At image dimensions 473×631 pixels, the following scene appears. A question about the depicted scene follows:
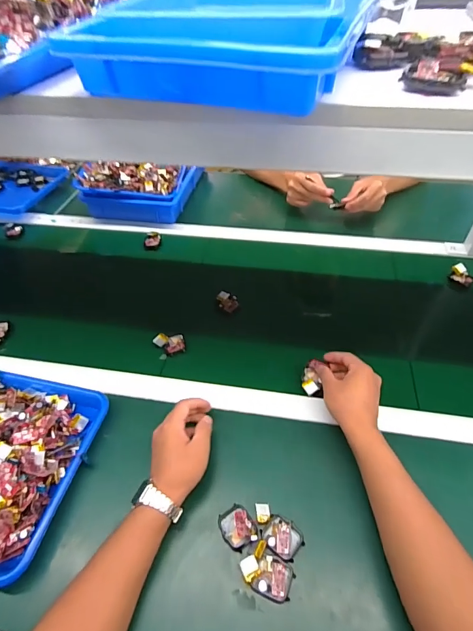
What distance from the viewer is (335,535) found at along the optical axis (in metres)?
0.443

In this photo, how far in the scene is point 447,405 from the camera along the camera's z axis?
56.1 cm

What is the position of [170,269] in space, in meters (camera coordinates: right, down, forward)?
(-0.153, -0.107, 0.873)

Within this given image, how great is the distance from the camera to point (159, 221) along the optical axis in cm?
89.3

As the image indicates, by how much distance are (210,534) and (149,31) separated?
50.6cm

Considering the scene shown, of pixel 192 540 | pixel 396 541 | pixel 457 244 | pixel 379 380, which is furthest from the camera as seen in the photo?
pixel 457 244

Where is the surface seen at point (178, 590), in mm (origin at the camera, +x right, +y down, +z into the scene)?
(-64, 306, 416)

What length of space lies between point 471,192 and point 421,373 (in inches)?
17.81

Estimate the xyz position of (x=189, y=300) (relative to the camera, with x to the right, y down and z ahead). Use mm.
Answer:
(-106, -33, 848)

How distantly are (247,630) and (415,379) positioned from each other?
1.344ft

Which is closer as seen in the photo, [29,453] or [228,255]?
[29,453]

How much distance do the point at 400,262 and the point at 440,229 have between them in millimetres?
183

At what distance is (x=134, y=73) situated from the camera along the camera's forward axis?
11.15 inches

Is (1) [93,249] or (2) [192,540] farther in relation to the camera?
(1) [93,249]

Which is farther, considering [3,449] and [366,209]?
[366,209]

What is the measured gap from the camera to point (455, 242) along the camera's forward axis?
2.692 ft

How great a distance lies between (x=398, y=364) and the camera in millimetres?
623

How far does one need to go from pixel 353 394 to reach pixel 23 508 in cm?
43.1

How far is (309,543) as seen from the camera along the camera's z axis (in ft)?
1.450

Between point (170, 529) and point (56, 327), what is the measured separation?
18.10 inches

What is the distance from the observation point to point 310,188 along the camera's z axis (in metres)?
0.833

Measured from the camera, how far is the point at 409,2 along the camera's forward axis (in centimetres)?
43.8

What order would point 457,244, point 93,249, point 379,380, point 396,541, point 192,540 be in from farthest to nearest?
point 93,249 > point 457,244 > point 379,380 > point 192,540 > point 396,541
